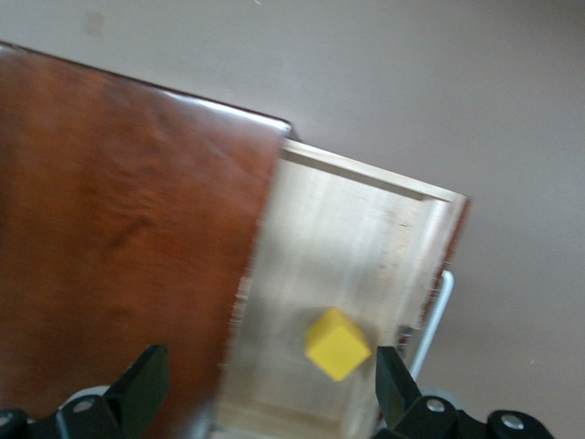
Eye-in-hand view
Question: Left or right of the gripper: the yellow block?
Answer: right

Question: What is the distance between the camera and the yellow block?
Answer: 0.362 m

